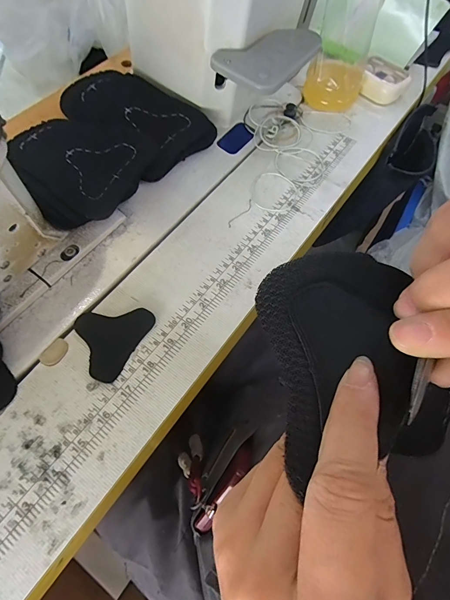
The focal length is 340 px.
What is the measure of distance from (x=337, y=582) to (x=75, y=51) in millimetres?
579

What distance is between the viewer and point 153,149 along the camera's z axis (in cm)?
34.1

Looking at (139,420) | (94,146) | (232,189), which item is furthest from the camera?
(232,189)

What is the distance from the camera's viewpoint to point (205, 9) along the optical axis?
0.298 metres

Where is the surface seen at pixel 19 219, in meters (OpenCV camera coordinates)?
(-0.158, -0.062, 0.260)

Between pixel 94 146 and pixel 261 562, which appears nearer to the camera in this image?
pixel 261 562

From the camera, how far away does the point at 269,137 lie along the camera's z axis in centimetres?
41.3

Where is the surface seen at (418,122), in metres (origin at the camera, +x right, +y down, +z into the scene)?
(0.291, -0.267, 0.505)

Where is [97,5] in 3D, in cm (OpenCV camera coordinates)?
(-15.9, -36.7, 41.9)

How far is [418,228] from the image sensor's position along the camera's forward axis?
59.0cm

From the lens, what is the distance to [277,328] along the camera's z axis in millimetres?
148

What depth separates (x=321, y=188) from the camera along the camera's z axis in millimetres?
382

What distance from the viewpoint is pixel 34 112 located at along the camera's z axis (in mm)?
381

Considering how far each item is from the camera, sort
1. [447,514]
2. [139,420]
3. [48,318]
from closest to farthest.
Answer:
[447,514]
[139,420]
[48,318]

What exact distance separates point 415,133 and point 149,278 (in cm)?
47.4

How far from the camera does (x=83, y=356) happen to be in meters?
0.287

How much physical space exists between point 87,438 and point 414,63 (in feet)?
2.162

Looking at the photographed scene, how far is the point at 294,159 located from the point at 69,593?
3.103ft

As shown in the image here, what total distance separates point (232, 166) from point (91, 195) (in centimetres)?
16.7

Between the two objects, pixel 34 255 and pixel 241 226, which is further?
pixel 241 226

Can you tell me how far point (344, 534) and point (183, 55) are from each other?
0.413 meters

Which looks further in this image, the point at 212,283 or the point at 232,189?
the point at 232,189

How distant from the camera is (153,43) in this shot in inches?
14.02
